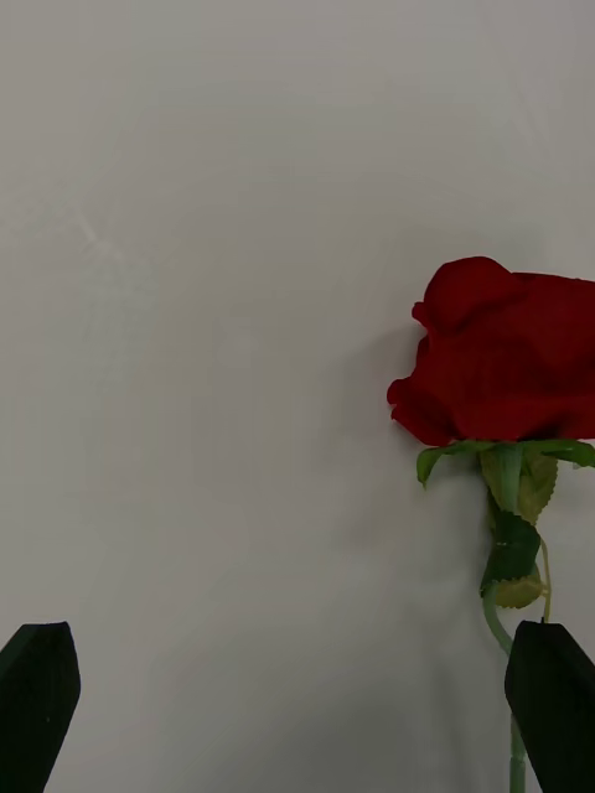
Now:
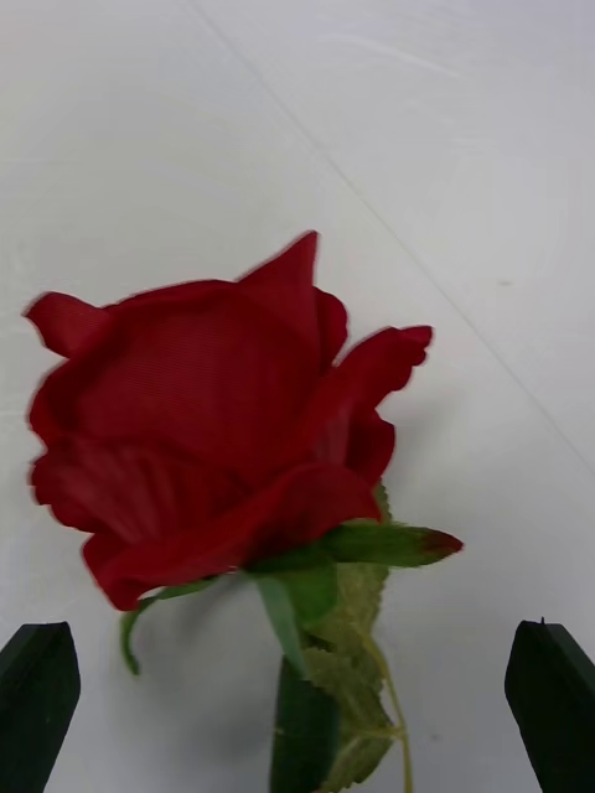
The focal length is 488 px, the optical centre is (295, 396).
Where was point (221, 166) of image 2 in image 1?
[512, 208]
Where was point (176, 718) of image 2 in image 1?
[398, 541]
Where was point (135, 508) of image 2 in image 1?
[492, 382]
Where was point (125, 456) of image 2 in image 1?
[504, 351]
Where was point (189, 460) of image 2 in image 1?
[540, 363]
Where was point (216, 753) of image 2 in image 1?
[414, 573]
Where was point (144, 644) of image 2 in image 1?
[392, 489]
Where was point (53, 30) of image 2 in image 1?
[435, 92]
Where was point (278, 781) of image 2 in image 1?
[496, 571]
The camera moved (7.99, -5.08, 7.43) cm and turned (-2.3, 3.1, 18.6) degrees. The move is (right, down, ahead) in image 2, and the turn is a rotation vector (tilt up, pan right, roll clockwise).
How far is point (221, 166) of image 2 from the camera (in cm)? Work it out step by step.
In image 1: (512, 208)
Lens distortion: small
Corrected for the turn = (512, 208) rotated by (2.3, -3.1, -18.6) degrees = (412, 134)
Parallax in x = 412 − 221 = 191 px
Pixels from centre = 412 − 295 = 117 px
Depth = (focal length × move right − pixels from centre × move ahead) ÷ parallax = (488 × 7.99 − 117 × 7.43) ÷ 191 = (3899.12 − 869.31) ÷ 191 = 3029.81 ÷ 191 = 15.9 cm
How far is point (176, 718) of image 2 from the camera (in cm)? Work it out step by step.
In image 1: (398, 541)
Lens distortion: small
Corrected for the turn = (398, 541) rotated by (2.3, -3.1, -18.6) degrees = (407, 483)
Parallax in y = 483 − 718 = -235 px
Pixels from centre = 483 − 396 = 87 px
Depth = (focal length × move down − pixels from centre × move ahead) ÷ parallax = (488 × (-5.08) − 87 × 7.43) ÷ (-235) = (-2479.04 − 646.41) ÷ (-235) = -3125.45 ÷ (-235) = 13.3 cm
